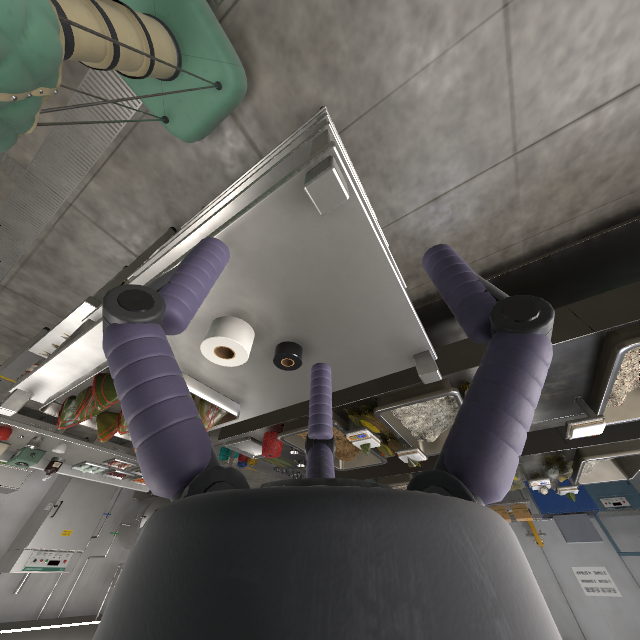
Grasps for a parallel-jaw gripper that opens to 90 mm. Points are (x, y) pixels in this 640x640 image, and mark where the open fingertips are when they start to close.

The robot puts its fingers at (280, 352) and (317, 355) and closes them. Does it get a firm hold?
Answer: No

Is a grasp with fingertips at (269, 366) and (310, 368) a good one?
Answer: No

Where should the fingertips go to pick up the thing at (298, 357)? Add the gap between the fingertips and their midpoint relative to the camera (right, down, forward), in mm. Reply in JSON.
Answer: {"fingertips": [[269, 350], [307, 354]], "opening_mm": 75, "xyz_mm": [-61, 64, 472]}

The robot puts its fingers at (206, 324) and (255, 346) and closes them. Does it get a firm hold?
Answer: Yes

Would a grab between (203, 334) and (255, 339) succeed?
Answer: Yes

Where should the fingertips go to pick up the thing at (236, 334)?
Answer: [[203, 330], [254, 346]]

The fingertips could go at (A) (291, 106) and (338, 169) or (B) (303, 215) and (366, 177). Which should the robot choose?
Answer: B

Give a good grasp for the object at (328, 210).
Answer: [[304, 199], [350, 167]]

